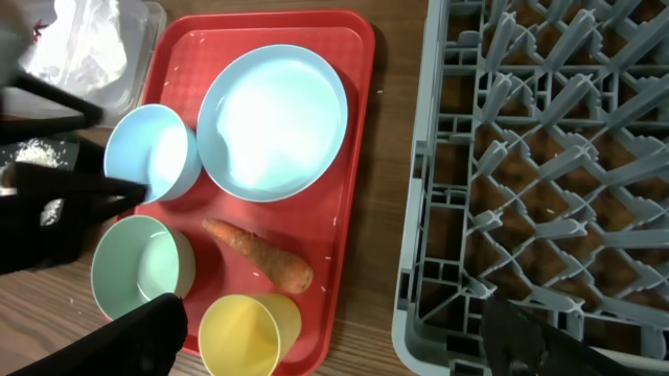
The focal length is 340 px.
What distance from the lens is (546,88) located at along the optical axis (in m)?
0.316

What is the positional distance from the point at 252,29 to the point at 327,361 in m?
0.401

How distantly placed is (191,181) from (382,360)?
28.6 centimetres

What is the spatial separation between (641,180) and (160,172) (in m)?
0.492

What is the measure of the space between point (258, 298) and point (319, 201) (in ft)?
0.400

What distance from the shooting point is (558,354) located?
0.064 meters

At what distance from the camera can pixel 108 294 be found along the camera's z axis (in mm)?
382

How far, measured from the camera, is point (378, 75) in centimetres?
37.9

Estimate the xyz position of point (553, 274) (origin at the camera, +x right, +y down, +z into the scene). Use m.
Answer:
(0.196, 0.076, 0.296)

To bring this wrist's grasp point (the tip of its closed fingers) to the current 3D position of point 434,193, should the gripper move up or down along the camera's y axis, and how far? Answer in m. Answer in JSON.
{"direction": "up", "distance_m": 0.029}

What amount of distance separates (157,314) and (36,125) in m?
0.253

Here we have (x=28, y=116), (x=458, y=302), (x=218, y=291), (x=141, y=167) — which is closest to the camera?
(x=28, y=116)

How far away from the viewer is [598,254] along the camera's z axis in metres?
0.290

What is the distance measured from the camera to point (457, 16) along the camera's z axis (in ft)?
1.176

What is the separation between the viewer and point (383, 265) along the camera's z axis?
0.344 meters

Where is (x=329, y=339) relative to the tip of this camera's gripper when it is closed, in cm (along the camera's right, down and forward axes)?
(-0.1, 11.4, 23.6)

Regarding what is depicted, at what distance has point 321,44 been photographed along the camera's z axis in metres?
0.402

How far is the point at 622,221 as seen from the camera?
0.950 ft

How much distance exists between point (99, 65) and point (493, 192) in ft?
1.711

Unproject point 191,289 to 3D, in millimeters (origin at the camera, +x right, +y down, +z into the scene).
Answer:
(-163, 120, 394)

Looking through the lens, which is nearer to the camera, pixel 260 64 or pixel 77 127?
pixel 77 127

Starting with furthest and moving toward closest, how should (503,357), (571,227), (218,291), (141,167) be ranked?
(141,167) > (218,291) > (571,227) > (503,357)

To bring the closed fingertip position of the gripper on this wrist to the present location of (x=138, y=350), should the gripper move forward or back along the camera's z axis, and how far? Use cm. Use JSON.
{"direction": "back", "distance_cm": 2.2}

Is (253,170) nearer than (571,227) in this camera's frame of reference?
No

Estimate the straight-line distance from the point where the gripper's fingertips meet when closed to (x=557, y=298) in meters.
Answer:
0.218

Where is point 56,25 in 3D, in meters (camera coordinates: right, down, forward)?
(-0.390, -0.230, 0.477)

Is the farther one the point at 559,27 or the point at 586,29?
the point at 559,27
